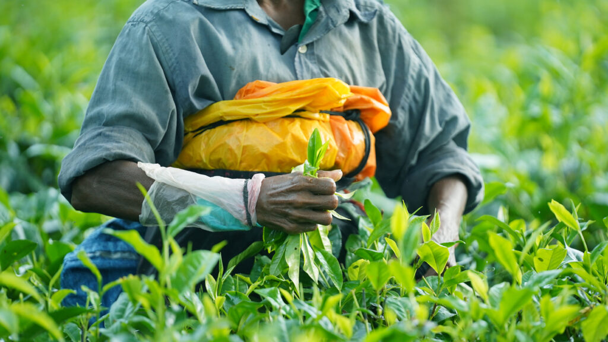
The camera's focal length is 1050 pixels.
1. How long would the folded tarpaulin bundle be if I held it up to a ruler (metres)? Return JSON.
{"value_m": 0.30}
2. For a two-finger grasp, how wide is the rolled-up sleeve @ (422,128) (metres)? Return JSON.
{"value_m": 0.15}
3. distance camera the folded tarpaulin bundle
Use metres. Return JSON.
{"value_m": 1.52}
